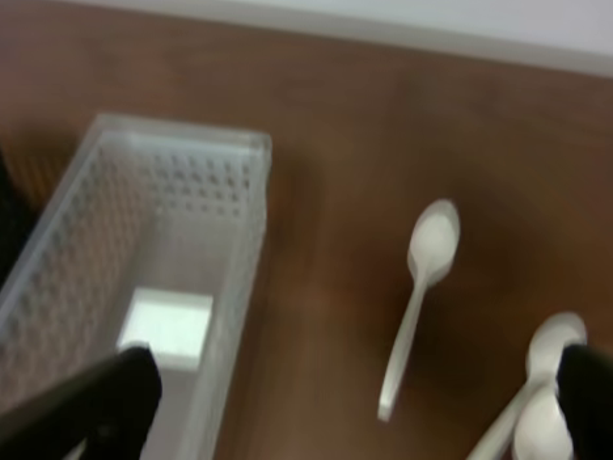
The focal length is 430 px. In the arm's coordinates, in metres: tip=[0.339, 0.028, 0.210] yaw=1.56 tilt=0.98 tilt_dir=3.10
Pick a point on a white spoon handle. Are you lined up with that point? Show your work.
White spoon handle: at (401, 349)
Where the gripper would land, going straight down: (333, 447)
Offset right in the image ≈ 0.048 m
Offset up in the image ≈ 0.066 m
Image right, in the arm's axes = (cos(yaw), sin(yaw)) = (cos(1.56), sin(1.56)) = (0.011, 1.000)
Image up, in the arm's axes = (-sin(yaw), cos(yaw)) = (-1.000, 0.011)
Move = offset right × image right + offset up × image up = 0.048 × (0.011, 1.000) + 0.066 × (-1.000, 0.011) = (-0.065, 0.049) m
Target = tip + move = (0.339, 0.028) + (-0.065, 0.049) = (0.274, 0.077) m
Distance to move = √((-0.065)² + 0.049²) = 0.081 m
Lined up (within 0.02 m)? 0.081 ≥ 0.02, so no
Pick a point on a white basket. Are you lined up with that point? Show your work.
White basket: at (151, 224)
Where the gripper would land, going straight down: (333, 447)
Offset right in the image ≈ -0.156 m
Offset up in the image ≈ 0.159 m
Image right, in the arm's axes = (cos(yaw), sin(yaw)) = (cos(1.56), sin(1.56)) = (0.011, 1.000)
Image up, in the arm's axes = (-sin(yaw), cos(yaw)) = (-1.000, 0.011)
Move = offset right × image right + offset up × image up = -0.156 × (0.011, 1.000) + 0.159 × (-1.000, 0.011) = (-0.161, -0.154) m
Target = tip + move = (0.339, 0.028) + (-0.161, -0.154) = (0.178, -0.126) m
Distance to move = √((-0.161)² + (-0.154)²) = 0.223 m
Lined up (within 0.02 m)? 0.223 ≥ 0.02, so no
